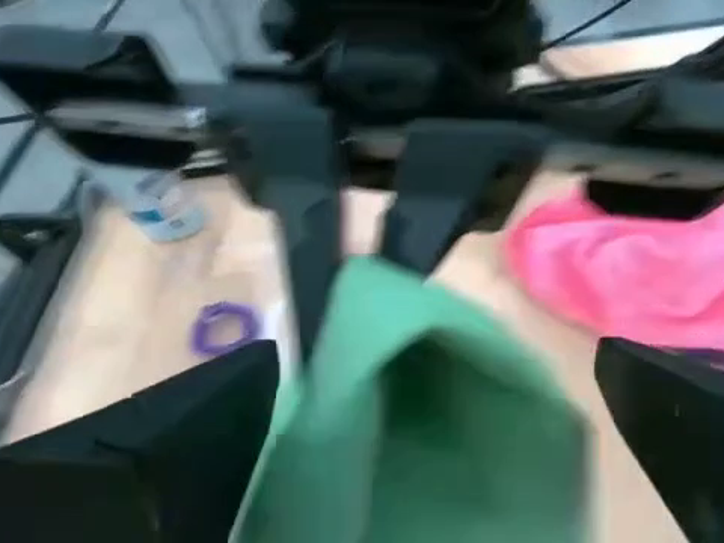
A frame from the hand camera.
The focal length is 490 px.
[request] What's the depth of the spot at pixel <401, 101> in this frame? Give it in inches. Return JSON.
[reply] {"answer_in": 4.8}
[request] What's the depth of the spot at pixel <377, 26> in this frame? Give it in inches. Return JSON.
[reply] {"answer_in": 4.8}
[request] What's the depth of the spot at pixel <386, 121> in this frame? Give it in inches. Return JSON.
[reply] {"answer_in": 5.0}
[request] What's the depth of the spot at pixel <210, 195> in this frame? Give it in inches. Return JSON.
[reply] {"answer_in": 19.0}
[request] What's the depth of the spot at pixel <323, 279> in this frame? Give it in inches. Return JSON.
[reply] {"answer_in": 4.4}
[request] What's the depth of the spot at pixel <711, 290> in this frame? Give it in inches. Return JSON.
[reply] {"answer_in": 11.1}
